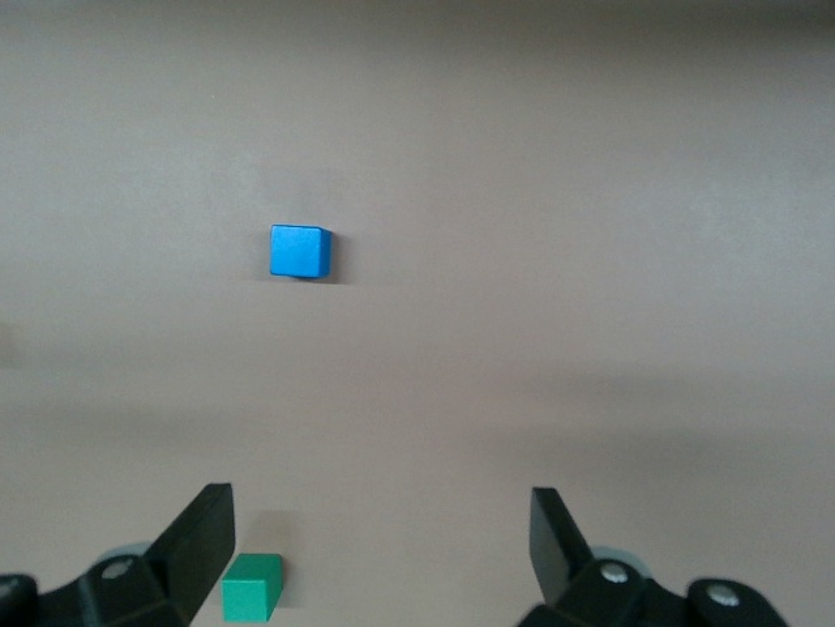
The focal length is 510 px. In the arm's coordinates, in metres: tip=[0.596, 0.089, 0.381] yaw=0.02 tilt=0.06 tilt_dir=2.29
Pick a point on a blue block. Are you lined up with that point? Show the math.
Blue block: pixel (300, 251)
Where the gripper would land: (421, 346)
Gap right in the picture ≈ -0.114 m
Gap up in the picture ≈ 0.100 m
Picture right, in the arm's axes = (cos(yaw), sin(yaw)) = (cos(0.02), sin(0.02)) = (1.000, 0.020)
Picture up, in the arm's axes = (-sin(yaw), cos(yaw)) = (-0.020, 1.000)
Move = gap right × picture right + gap up × picture up = -0.114 × (1.000, 0.020) + 0.100 × (-0.020, 1.000) = (-0.116, 0.098) m
New position = tip + move = (0.596, 0.089) + (-0.116, 0.098) = (0.480, 0.187) m
Distance to move = √((-0.116)² + 0.098²) = 0.152 m
Lined up (within 0.02 m)? 0.152 ≥ 0.02, so no
